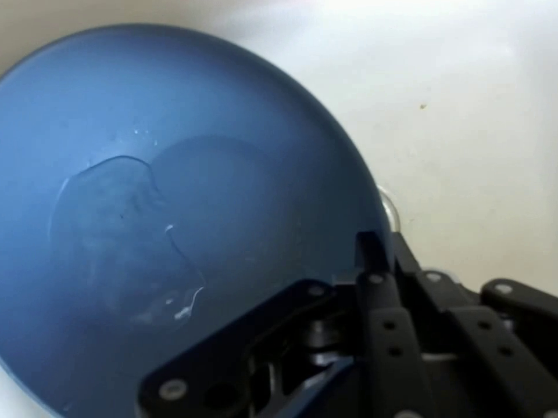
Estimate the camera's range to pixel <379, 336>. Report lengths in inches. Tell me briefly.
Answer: The range from the camera to pixel <379, 336> is 3.6 inches.
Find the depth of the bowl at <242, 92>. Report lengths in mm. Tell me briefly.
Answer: Along the camera's viewing axis, the bowl at <242, 92> is 173 millimetres out.
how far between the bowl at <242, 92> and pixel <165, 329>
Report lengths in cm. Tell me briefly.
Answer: The actual distance between the bowl at <242, 92> and pixel <165, 329> is close to 11.9 centimetres.
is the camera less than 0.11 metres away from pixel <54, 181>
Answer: no
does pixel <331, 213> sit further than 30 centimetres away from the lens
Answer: no
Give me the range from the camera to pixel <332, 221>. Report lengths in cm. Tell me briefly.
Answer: The z-distance from the camera to pixel <332, 221> is 18.4 centimetres.
